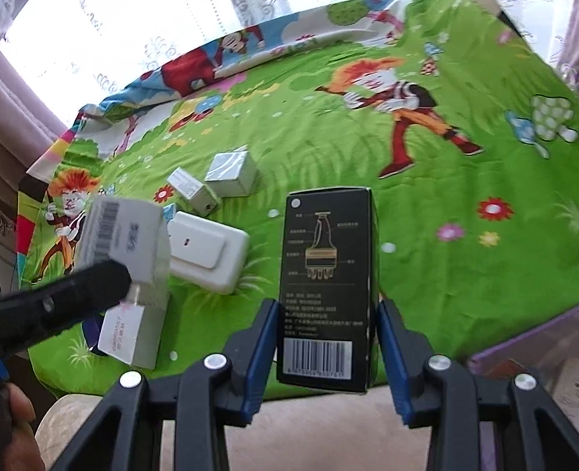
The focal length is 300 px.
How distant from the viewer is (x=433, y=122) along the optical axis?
292 mm

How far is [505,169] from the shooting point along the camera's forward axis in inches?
9.07

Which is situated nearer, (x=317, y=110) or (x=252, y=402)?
(x=252, y=402)

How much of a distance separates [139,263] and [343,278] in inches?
3.49

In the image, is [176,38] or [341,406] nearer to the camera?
[341,406]

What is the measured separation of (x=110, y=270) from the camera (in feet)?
0.351

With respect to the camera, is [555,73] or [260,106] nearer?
[555,73]

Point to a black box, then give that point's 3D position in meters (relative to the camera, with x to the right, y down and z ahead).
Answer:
(327, 285), at (0.014, 0.020, 0.114)

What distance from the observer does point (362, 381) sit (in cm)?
9.7

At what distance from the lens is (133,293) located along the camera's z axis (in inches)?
4.46

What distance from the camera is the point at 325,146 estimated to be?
1.070 feet

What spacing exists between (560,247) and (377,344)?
0.681 ft

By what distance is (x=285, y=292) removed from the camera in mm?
119

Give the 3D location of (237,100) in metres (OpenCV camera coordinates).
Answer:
(-0.093, -0.224, 0.456)

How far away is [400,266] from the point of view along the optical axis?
22.9cm

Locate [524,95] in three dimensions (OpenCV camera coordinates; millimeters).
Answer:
(255, -157, 222)

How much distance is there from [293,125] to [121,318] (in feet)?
1.009

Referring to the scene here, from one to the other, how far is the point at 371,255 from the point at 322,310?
0.029 m
